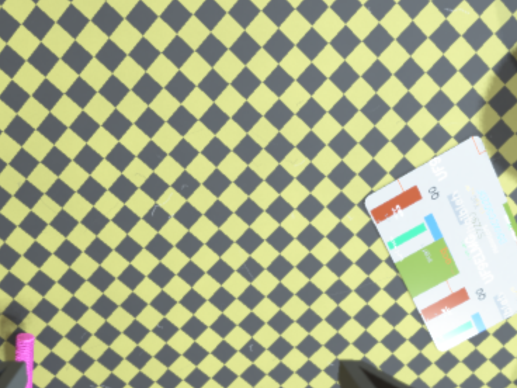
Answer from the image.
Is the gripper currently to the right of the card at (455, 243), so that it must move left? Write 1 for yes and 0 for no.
0

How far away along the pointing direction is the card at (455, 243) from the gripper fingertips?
5.1 inches

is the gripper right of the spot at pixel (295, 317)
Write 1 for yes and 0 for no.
0

